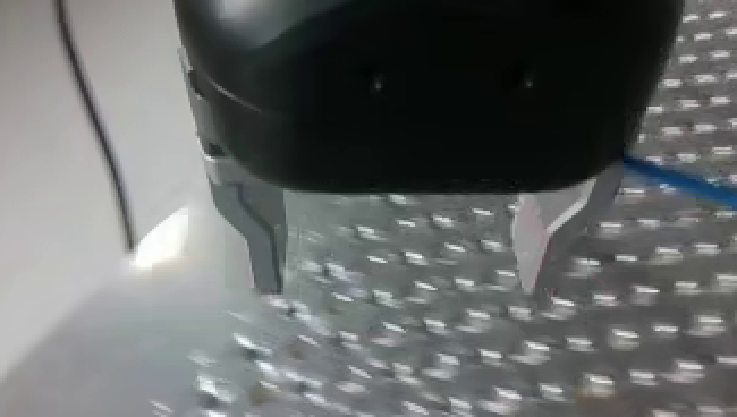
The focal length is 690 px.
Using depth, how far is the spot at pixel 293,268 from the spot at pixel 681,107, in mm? 175 millimetres
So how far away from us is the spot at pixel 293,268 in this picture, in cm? 23.9 centimetres
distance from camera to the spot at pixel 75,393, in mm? 210 millimetres
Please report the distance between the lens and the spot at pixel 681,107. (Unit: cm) 29.2 centimetres
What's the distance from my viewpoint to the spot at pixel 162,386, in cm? 21.0 centimetres
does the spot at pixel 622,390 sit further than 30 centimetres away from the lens no
